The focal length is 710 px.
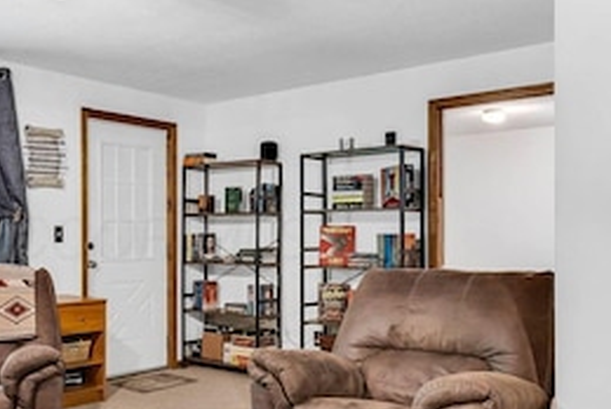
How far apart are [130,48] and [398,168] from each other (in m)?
1.97

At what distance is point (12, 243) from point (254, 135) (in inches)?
93.0

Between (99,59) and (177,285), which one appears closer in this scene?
(99,59)

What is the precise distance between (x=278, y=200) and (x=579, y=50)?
3.26 m

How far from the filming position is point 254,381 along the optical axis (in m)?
2.97

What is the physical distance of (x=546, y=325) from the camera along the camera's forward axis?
3146 mm

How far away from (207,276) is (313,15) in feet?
9.58

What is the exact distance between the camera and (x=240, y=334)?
5.90m

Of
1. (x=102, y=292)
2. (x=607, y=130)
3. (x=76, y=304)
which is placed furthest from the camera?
(x=102, y=292)

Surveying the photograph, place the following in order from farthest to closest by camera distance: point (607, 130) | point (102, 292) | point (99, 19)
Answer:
1. point (102, 292)
2. point (99, 19)
3. point (607, 130)

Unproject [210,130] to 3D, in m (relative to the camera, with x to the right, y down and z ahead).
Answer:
(-0.88, -0.66, 6.38)

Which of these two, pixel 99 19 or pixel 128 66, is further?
pixel 128 66

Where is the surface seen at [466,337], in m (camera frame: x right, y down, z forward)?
(0.65, 0.57, 3.23)

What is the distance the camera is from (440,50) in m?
4.85

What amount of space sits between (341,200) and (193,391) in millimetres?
1764

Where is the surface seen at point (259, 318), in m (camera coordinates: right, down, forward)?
(-0.40, 0.93, 5.82)

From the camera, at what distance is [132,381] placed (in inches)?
208

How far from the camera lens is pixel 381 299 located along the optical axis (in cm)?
351

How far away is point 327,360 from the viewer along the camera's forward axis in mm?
3186

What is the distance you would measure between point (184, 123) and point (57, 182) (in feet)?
5.06

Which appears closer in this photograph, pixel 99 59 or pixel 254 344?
pixel 99 59

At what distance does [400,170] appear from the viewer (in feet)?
16.5

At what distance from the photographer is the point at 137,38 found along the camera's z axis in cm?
422
